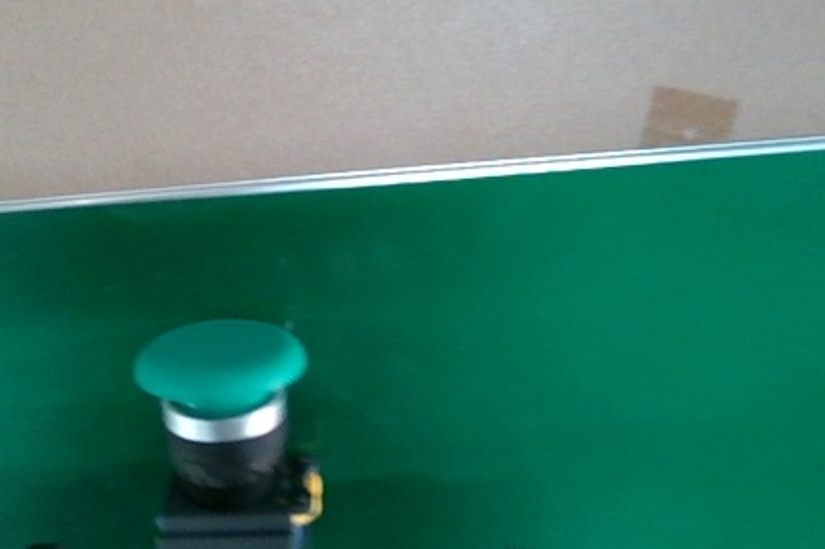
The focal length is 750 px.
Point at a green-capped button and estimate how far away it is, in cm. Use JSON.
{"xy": [213, 367], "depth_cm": 17.6}
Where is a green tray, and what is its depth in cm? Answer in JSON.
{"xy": [666, 373], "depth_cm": 19.1}
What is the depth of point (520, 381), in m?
0.191
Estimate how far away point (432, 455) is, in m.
0.196
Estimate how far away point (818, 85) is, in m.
0.241
